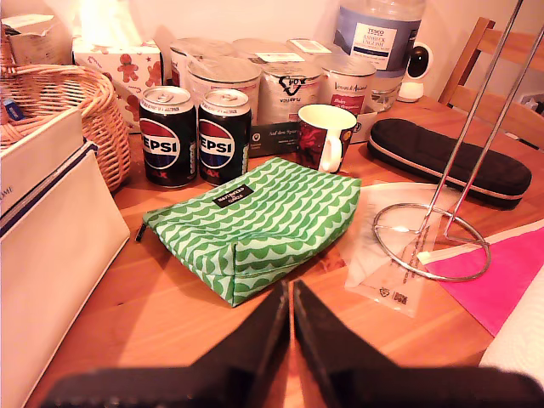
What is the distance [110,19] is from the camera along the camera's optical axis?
519 mm

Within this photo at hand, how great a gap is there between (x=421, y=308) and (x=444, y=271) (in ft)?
0.236

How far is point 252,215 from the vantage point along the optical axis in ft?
1.343

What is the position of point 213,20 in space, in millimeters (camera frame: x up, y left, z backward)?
(310, 106, -638)

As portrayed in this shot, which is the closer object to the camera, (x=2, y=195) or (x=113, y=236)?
(x=2, y=195)

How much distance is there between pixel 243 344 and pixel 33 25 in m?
0.557

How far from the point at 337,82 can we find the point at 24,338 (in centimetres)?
47.5

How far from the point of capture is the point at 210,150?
1.548ft

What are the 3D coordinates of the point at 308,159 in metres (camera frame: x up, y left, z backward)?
(0.069, -0.042, -0.533)

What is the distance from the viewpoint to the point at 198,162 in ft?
1.664

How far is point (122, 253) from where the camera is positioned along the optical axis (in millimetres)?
375

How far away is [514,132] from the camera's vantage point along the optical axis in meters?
0.747

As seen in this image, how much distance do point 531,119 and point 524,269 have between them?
1.403 ft

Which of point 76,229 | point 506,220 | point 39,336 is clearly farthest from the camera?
point 506,220

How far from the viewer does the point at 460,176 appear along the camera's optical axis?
20.90 inches

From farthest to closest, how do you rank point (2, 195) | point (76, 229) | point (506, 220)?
point (506, 220), point (76, 229), point (2, 195)

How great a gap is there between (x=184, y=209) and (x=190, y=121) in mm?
114

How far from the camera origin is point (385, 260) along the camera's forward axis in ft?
1.290

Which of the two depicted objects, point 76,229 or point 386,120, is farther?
point 386,120

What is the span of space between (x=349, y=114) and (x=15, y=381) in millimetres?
465

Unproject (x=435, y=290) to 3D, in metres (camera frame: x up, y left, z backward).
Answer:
(-0.079, -0.153, -0.375)

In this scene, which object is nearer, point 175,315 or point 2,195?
point 2,195

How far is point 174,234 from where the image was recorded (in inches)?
14.42
